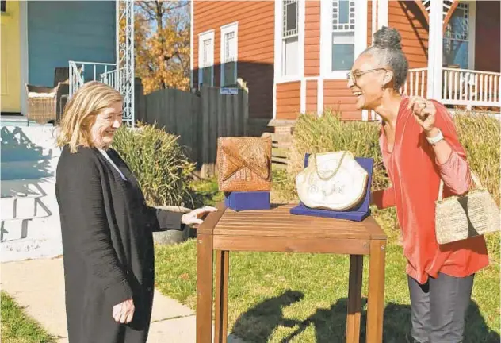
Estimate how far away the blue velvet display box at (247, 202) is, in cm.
296.1
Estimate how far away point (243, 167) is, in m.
2.947
